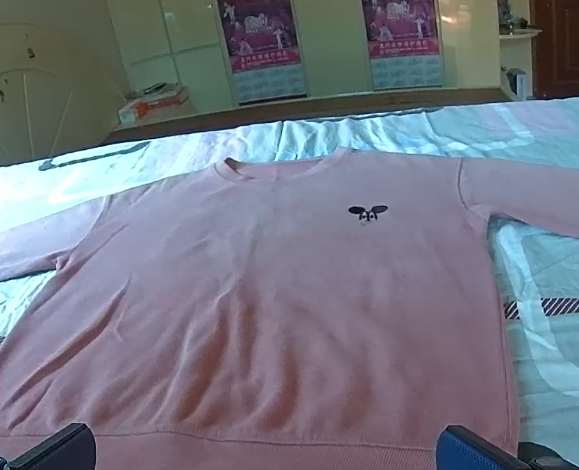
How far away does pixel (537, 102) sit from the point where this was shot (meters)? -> 0.865
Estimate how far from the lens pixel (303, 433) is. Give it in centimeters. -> 34.2
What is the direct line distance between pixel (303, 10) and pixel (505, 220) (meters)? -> 2.427
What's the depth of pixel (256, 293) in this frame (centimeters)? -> 49.8
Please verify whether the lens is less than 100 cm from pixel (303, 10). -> No.
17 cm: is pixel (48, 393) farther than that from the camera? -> Yes.
